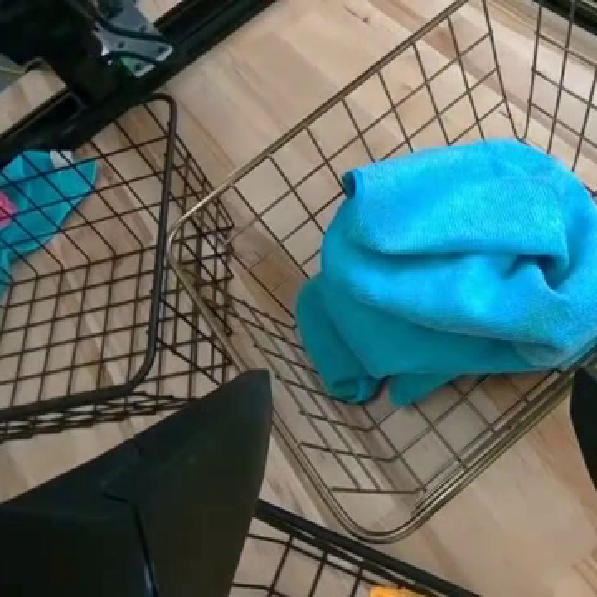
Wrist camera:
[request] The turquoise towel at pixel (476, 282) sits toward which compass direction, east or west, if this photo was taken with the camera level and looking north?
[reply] east
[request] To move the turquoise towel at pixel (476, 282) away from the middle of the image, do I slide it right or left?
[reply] right
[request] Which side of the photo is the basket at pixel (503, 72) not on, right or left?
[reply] left
